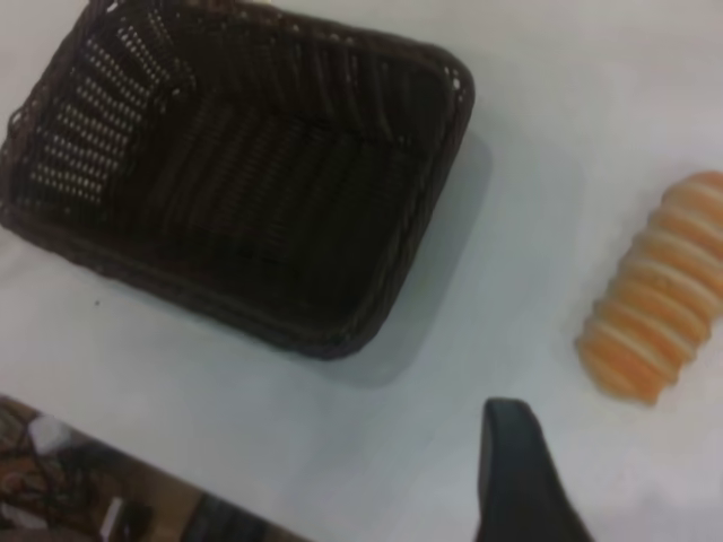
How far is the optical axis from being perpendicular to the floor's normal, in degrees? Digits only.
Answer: 65
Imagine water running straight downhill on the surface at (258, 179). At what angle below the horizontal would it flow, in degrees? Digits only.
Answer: 0
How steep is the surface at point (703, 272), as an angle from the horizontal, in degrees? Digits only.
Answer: 17
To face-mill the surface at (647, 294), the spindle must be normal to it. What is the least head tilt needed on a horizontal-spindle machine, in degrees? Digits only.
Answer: 79
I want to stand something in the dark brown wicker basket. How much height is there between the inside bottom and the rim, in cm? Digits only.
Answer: 9.7
